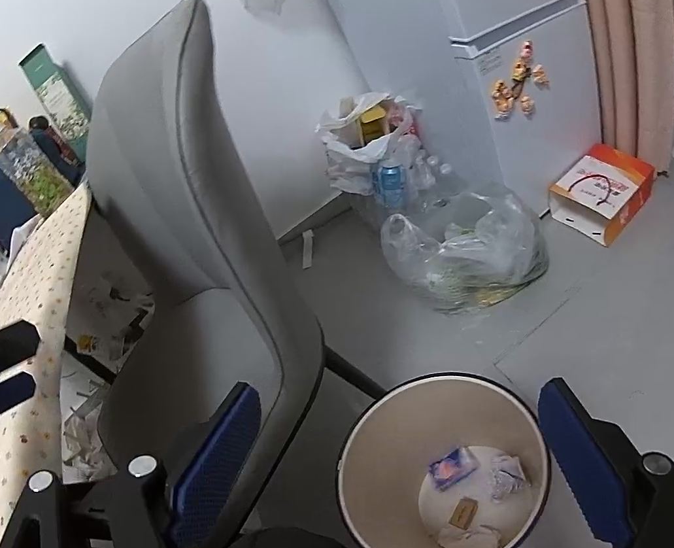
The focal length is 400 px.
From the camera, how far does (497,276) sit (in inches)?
33.34

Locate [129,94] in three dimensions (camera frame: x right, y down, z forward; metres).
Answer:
(-0.349, -0.286, 0.547)

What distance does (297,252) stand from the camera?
1396 millimetres

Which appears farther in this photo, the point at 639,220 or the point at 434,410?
the point at 639,220

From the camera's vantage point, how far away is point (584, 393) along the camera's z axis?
70.2cm

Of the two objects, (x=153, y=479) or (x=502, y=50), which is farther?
(x=502, y=50)

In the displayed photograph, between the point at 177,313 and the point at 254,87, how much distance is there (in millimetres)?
699

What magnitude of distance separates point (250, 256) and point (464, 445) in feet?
1.459

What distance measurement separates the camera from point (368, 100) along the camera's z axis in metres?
1.100

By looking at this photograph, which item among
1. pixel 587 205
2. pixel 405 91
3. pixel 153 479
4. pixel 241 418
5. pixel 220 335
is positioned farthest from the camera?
pixel 405 91

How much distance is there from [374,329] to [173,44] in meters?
0.858

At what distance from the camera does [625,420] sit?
618 mm

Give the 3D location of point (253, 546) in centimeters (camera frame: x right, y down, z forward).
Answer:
(-9.3, 26.7, 32.7)

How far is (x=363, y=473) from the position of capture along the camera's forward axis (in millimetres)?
463

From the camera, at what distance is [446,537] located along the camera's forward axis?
1.655ft

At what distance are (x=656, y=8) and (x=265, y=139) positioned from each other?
44.84 inches

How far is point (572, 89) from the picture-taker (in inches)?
32.21
